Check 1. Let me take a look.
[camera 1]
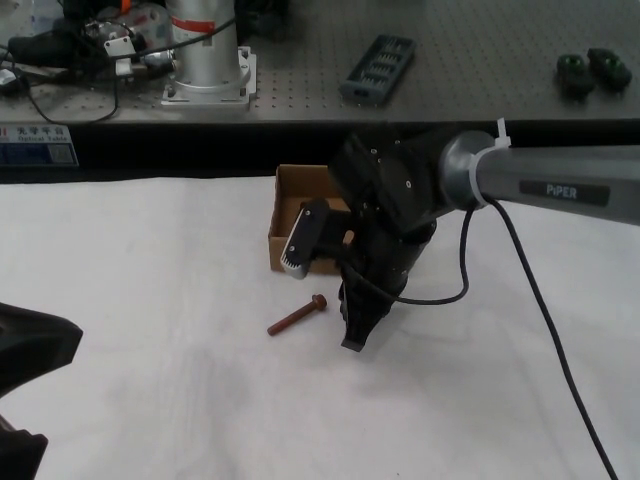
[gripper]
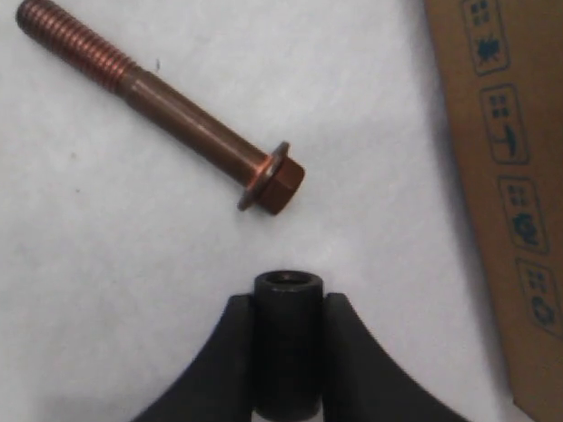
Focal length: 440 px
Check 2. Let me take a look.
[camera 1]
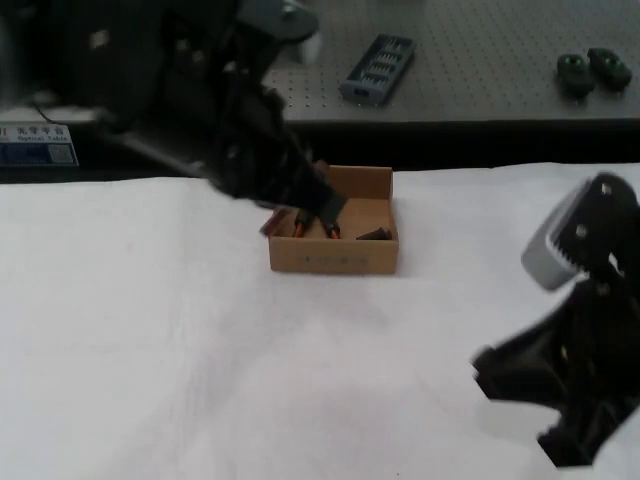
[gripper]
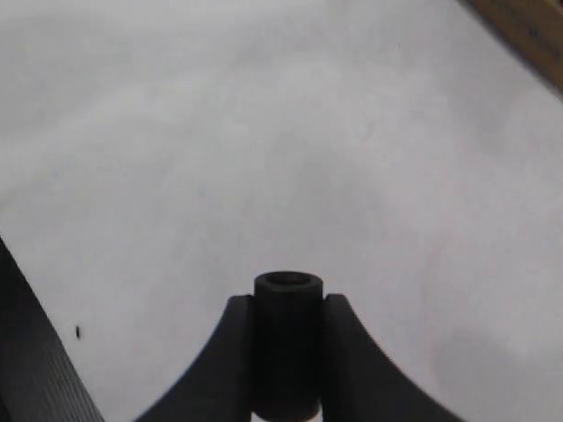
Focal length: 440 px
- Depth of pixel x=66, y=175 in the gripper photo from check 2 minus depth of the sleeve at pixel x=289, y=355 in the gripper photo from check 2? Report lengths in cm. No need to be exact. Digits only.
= 26
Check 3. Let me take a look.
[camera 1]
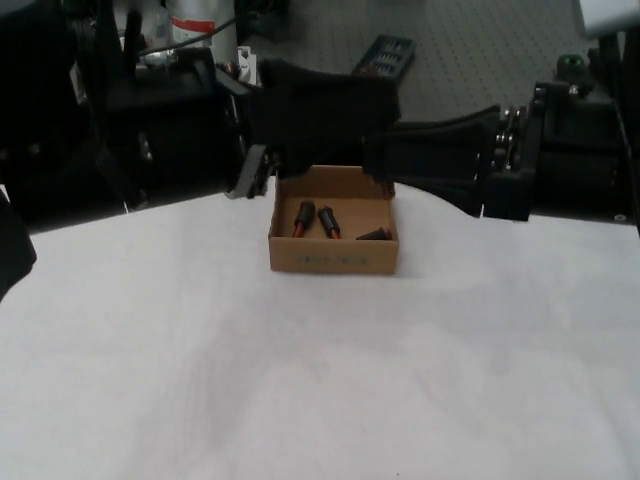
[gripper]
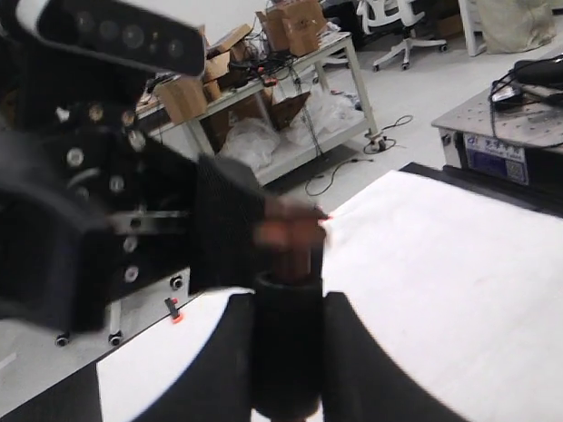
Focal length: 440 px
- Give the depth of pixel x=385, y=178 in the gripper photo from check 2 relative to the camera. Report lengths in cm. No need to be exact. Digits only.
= 34
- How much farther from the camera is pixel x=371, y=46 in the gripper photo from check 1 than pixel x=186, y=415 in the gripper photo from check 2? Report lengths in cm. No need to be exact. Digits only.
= 5
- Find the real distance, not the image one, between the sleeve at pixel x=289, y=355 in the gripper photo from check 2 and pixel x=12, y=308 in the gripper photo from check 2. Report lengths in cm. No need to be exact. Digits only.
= 30
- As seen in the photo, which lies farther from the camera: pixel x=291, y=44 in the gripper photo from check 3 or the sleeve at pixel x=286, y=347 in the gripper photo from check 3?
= pixel x=291, y=44 in the gripper photo from check 3
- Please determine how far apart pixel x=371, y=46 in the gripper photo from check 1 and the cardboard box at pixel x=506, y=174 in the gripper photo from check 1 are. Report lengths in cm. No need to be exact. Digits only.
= 5
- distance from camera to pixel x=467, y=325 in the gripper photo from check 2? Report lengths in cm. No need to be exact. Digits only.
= 30
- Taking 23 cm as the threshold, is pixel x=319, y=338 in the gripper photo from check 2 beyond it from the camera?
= nope
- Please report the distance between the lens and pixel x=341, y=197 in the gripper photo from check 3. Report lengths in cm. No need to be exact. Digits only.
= 235
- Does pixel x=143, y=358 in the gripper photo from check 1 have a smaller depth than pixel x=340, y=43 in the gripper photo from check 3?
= yep
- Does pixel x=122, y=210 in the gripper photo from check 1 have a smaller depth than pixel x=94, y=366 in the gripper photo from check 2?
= yep
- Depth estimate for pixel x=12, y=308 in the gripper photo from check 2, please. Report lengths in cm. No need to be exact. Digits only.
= 33
